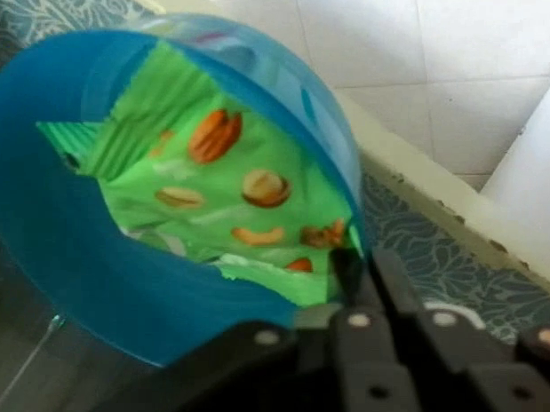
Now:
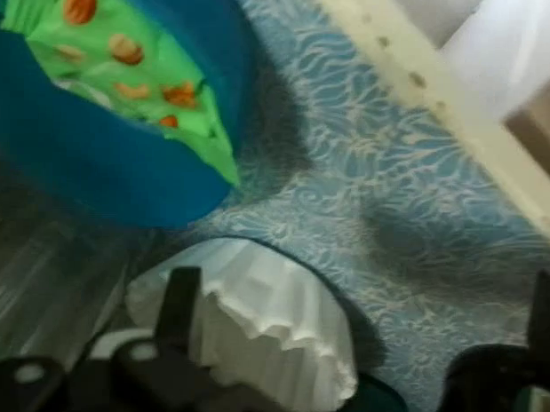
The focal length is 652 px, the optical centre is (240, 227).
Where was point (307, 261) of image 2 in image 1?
hidden
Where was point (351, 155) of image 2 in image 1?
hidden
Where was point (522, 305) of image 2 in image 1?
out of view
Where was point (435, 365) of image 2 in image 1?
out of view
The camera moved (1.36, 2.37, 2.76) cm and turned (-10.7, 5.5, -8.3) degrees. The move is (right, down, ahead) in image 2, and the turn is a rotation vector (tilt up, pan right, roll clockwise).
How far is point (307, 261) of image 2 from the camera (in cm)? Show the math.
In image 1: hidden, so can't triangulate
Estimated depth ≈ 33.3 cm
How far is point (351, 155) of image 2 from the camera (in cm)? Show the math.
In image 1: hidden, so can't triangulate
Estimated depth ≈ 26.2 cm
